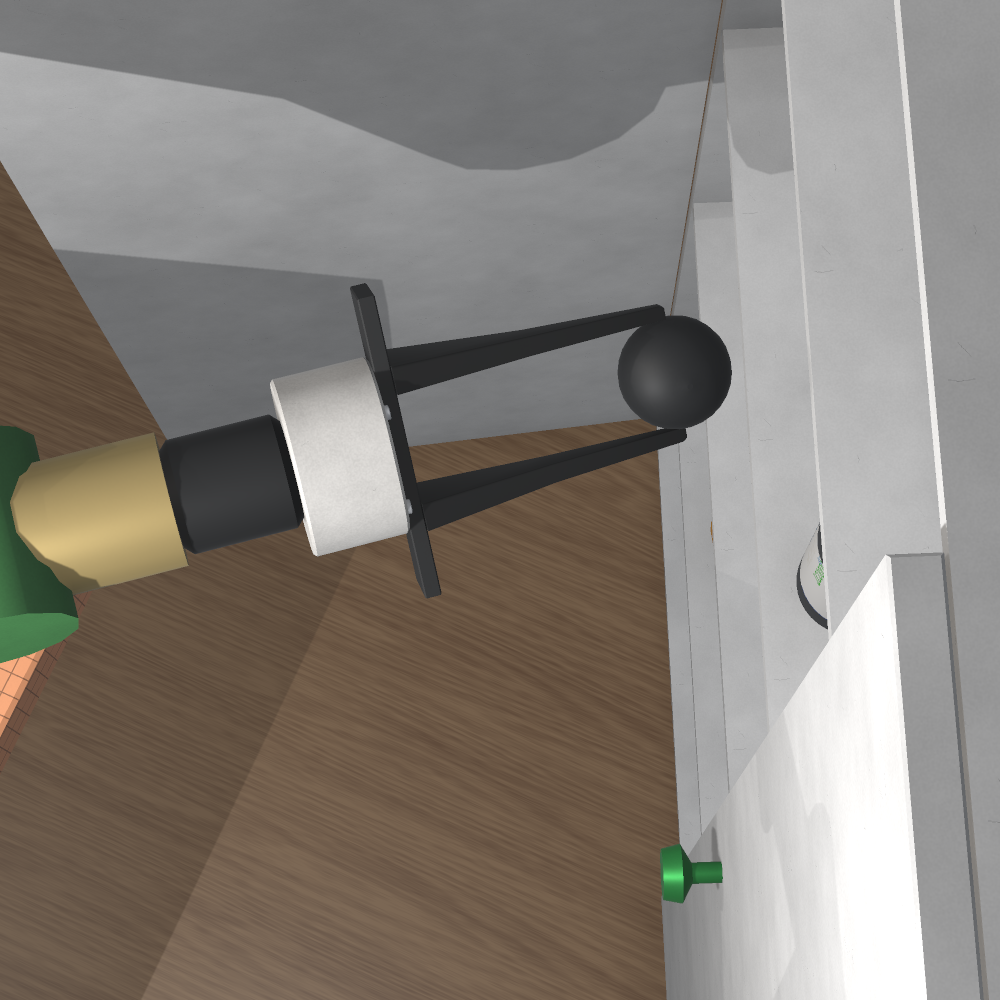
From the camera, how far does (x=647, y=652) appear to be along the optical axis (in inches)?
62.68

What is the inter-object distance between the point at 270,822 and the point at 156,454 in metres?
0.876

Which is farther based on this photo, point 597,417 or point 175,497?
point 597,417

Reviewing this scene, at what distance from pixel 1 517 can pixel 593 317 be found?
0.690 ft

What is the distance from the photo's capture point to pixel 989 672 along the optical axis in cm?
51.6

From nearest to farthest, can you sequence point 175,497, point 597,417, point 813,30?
point 175,497
point 813,30
point 597,417

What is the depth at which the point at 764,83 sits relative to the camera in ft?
3.317

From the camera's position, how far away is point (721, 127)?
44.26 inches

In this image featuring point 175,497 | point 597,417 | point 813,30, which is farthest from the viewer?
point 597,417

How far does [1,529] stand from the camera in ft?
2.335

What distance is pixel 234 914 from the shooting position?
1.551 meters

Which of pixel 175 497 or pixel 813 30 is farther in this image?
pixel 813 30

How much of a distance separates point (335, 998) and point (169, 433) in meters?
0.412

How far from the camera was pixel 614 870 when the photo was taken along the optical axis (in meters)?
1.553

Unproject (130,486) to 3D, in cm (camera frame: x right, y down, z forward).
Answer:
(-12.2, -0.4, 72.1)

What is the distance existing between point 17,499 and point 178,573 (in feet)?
2.955

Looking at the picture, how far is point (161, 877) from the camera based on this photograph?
1558mm

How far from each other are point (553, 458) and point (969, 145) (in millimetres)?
250

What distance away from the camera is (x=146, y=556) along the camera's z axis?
2.385 ft

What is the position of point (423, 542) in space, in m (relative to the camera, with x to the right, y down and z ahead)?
(-0.026, 0.015, 0.756)

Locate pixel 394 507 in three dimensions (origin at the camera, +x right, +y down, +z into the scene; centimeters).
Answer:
(-3.5, 0.3, 73.5)

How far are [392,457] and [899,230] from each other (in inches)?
7.76

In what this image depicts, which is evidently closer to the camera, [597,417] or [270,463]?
[270,463]
